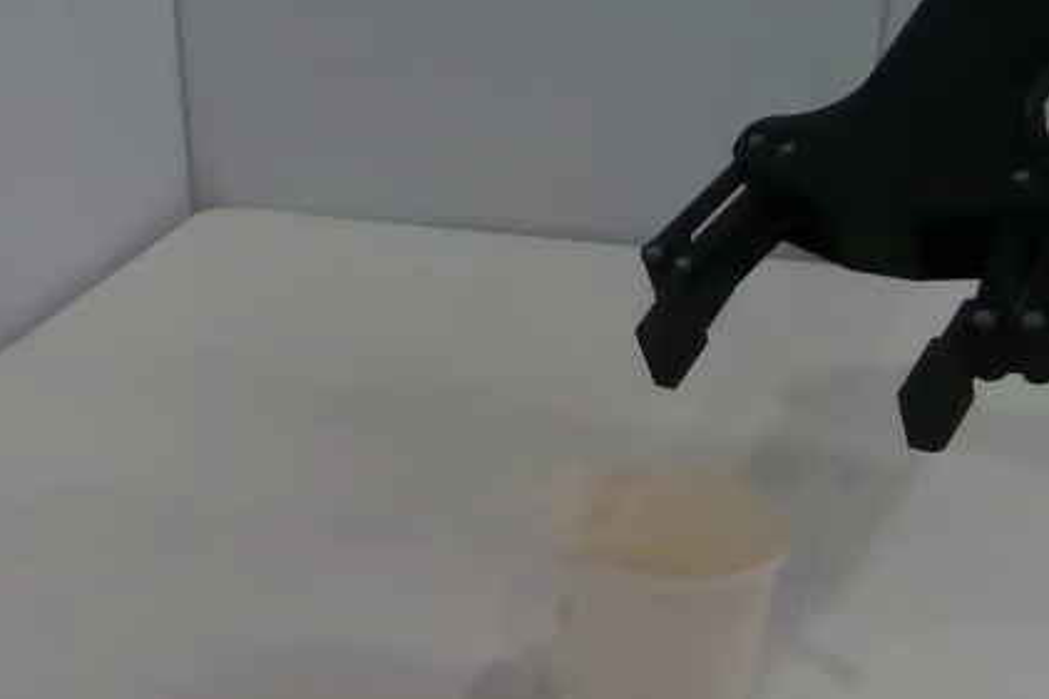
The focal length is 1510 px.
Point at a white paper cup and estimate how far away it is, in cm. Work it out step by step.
Position in the image: (662, 643)
Endpoints: (556, 626), (762, 638)
Apparent size = sqrt((762 - 556)**2 + (638 - 626)**2) = 206 px
Real size ~ 5.9 cm
Distance from the camera = focal length * real size / apparent size = 1510 * 5.9 / 206 = 43.2 cm
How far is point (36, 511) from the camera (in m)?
0.605
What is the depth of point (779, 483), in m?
0.634
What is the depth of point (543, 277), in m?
0.843
